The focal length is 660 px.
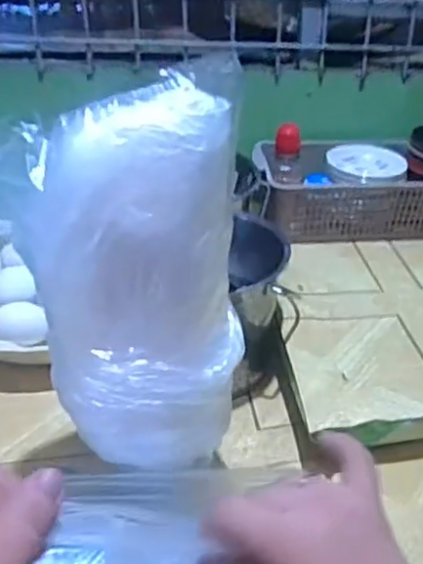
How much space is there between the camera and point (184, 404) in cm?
43.8

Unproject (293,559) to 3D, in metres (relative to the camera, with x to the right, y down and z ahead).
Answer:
(0.042, 0.144, 0.326)

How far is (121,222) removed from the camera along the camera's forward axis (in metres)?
0.396

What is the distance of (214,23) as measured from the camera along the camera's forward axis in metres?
0.780

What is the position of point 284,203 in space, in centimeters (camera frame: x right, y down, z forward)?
(8.4, -8.8, 75.6)

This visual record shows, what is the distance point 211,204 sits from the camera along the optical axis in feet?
1.354

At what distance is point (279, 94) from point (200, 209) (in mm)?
455

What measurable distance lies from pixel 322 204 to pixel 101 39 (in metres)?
0.308

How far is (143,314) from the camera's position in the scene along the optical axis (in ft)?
1.355

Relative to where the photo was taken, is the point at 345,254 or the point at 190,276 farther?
the point at 345,254

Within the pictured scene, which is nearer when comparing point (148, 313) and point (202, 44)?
point (148, 313)

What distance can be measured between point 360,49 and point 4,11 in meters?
0.404

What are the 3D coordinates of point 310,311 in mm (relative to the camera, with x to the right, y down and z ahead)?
(101, 30, 662)

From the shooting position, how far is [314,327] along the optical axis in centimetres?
63.9

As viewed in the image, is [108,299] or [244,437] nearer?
[108,299]

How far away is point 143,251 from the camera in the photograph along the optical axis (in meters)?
0.402

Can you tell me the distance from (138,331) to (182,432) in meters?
0.087

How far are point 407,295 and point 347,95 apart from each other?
0.933 ft

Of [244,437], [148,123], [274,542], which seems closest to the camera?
[274,542]

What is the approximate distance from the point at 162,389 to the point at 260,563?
0.445 ft

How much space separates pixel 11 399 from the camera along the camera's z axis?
0.645m

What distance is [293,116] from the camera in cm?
82.6

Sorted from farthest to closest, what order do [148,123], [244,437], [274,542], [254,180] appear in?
[254,180] → [244,437] → [148,123] → [274,542]
